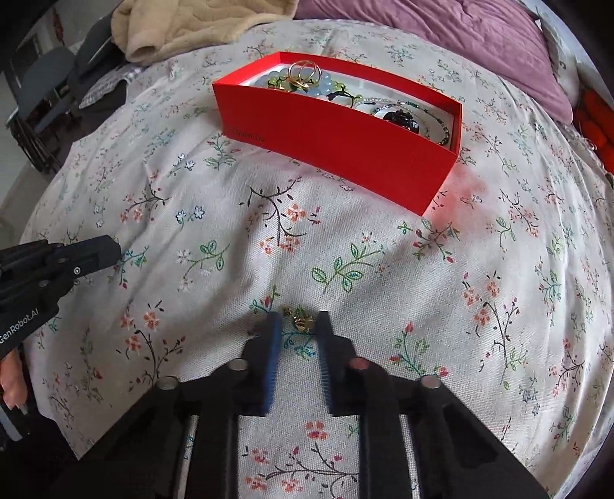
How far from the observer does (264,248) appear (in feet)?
0.446

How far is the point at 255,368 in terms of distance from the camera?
0.252 ft

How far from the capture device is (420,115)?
0.140 meters

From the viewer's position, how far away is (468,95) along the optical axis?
0.207 m

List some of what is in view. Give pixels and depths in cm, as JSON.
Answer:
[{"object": "small gold earring", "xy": [300, 321], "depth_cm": 11.9}, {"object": "floral bedspread", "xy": [384, 269], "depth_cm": 12.7}, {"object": "red box", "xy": [345, 154], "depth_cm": 13.8}]

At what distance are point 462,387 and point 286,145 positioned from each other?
0.640ft

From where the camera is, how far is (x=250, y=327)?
0.382 ft

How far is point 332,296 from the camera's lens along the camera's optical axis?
4.91 inches

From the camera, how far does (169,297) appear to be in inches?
4.88

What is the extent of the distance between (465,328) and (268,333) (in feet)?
0.356

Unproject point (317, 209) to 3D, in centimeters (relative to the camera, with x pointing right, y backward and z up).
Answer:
(1.0, -14.4, 3.1)

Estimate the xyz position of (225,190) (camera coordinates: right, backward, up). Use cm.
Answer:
(-5.3, -15.5, 4.8)

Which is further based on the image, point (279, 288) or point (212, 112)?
point (212, 112)

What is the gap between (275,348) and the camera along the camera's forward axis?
90mm

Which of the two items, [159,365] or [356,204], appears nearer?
[159,365]

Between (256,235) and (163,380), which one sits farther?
(256,235)

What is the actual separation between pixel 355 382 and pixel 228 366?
1.80 inches

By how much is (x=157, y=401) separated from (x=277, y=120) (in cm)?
17.0
